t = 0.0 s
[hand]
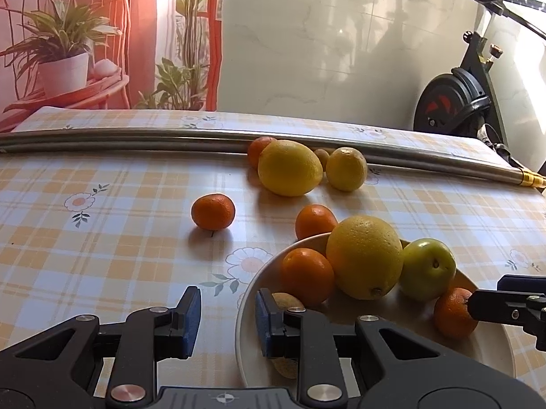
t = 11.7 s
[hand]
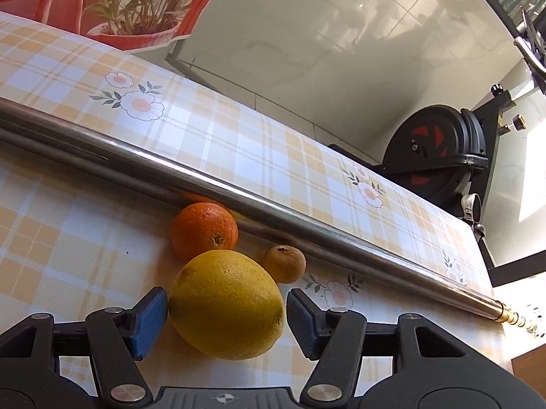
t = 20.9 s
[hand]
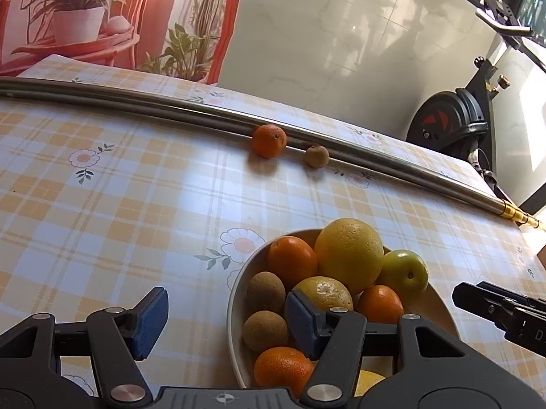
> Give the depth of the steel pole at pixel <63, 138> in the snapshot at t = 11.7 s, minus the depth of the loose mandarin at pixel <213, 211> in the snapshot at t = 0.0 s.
-8.0 centimeters
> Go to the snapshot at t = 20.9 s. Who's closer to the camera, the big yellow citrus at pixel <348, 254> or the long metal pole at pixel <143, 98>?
the big yellow citrus
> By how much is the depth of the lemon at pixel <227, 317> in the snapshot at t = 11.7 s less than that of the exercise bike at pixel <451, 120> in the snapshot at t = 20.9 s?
94.2 centimeters
